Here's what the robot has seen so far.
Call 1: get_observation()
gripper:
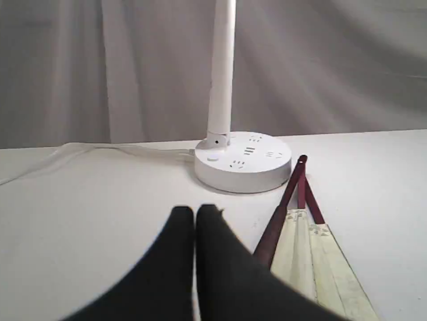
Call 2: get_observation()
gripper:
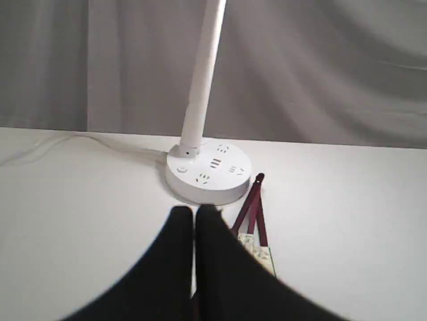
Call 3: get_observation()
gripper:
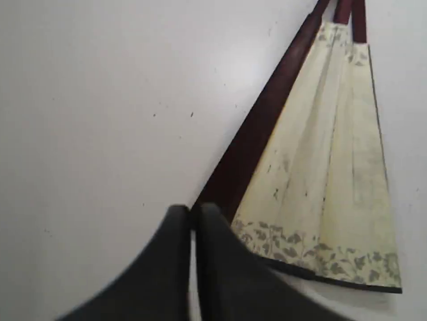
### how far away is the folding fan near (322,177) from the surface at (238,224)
Around 7.3 centimetres.

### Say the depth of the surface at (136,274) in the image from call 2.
Around 7.9 centimetres.

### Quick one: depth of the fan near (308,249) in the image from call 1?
Around 45.1 centimetres.

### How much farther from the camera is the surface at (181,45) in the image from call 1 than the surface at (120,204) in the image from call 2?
71.7 centimetres.

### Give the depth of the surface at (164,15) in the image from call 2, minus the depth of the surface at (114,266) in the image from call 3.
102.7 centimetres.

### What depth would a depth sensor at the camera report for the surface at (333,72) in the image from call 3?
Around 33.3 centimetres.

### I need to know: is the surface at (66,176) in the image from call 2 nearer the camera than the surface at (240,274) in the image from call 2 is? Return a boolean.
False

